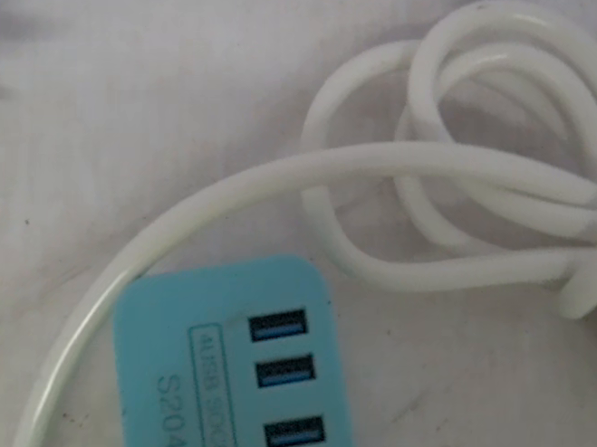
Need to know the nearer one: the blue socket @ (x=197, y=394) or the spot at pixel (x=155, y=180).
blue socket @ (x=197, y=394)

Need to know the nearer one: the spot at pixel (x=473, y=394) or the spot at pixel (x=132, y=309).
spot at pixel (x=132, y=309)

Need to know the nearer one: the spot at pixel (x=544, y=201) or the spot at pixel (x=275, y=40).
spot at pixel (x=544, y=201)

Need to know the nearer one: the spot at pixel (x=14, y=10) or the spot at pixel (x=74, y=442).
spot at pixel (x=74, y=442)

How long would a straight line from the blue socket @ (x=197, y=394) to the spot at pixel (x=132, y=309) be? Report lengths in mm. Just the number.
23

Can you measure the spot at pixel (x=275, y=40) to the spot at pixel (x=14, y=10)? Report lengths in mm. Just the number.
78

